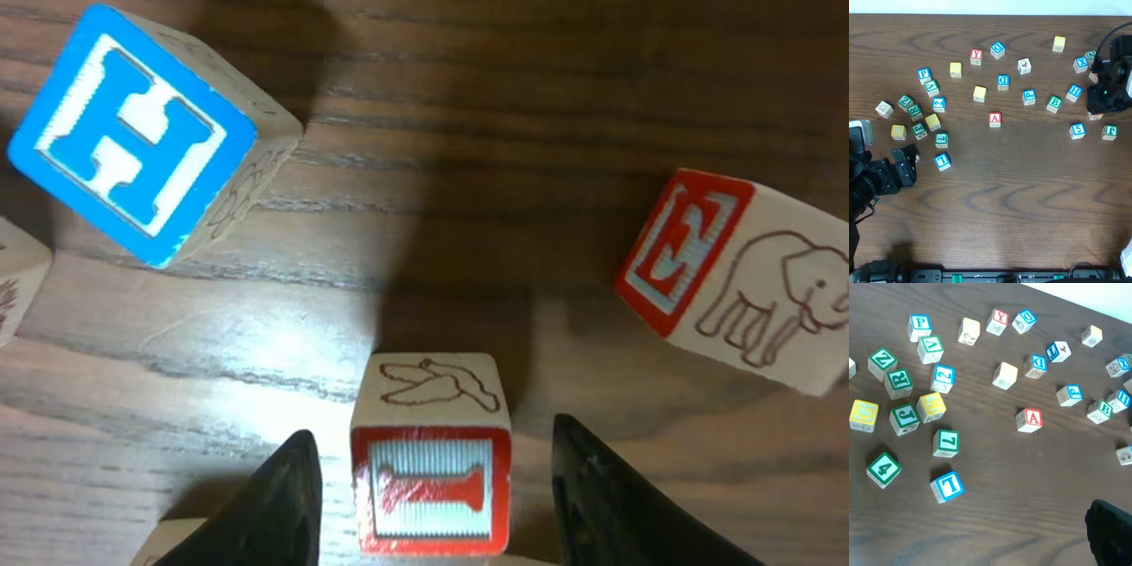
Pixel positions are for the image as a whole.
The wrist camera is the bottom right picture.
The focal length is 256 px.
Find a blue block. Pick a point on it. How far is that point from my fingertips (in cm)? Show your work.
Where the fingertips would meet: pixel (959, 515), depth ≈ 9.5 cm
Blue block: pixel (945, 486), depth ≈ 32.3 cm
Ahead = object depth − fingertip depth = 32.3 − 9.5 = 22.8 cm
Right of the fingertips ≈ -1.9 cm
Down from the fingertips ≈ 4.5 cm
Total distance = √(ahead² + right² + down²) = √(22.8² + (-1.9)² + 4.5²) = 23.3 cm
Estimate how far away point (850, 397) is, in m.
0.356
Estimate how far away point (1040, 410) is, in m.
0.462
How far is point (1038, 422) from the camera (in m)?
0.409
